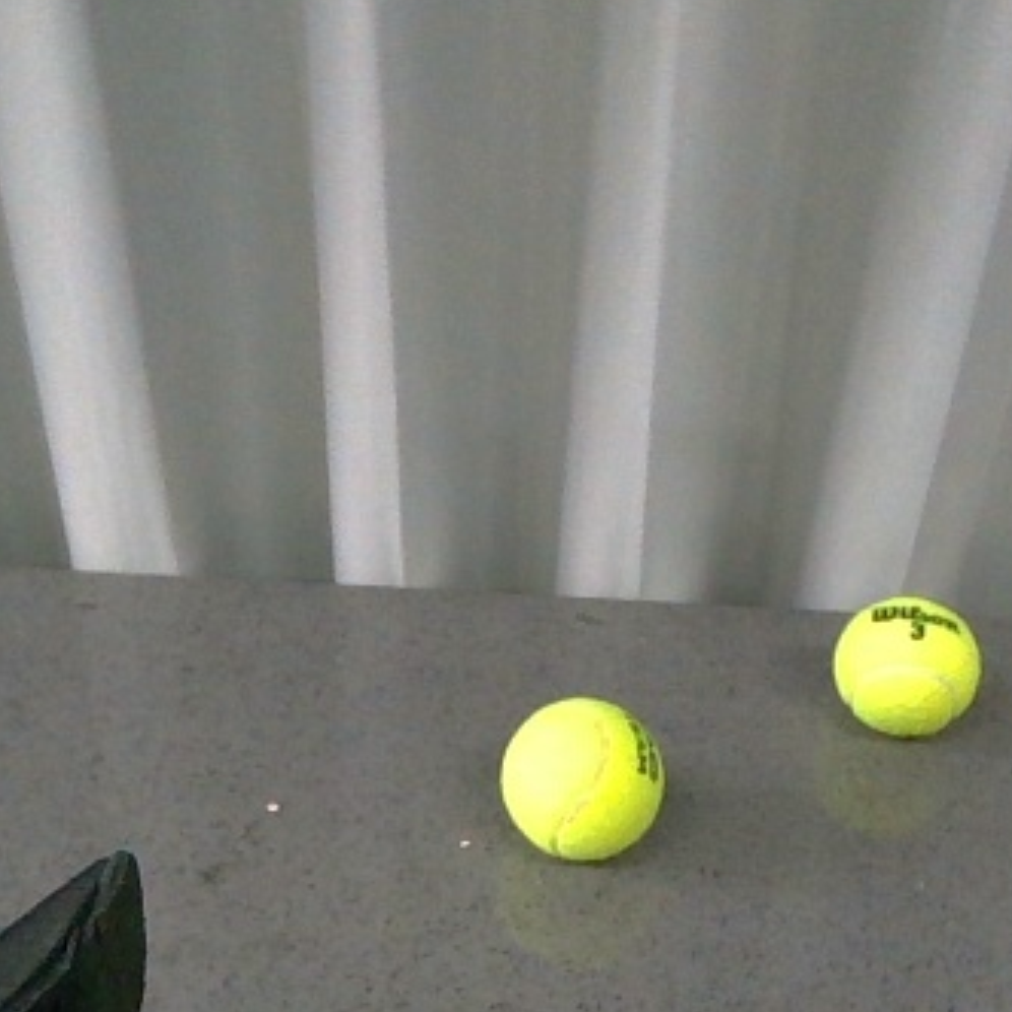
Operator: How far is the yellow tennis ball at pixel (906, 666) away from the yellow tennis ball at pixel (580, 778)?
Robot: 189 mm
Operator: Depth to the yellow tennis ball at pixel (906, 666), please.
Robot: 569 mm
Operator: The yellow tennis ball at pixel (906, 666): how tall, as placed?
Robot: 64 mm
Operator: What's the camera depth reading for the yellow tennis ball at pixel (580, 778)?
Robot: 475 mm
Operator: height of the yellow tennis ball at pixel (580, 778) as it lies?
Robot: 64 mm
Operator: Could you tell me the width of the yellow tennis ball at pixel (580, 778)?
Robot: 65 mm
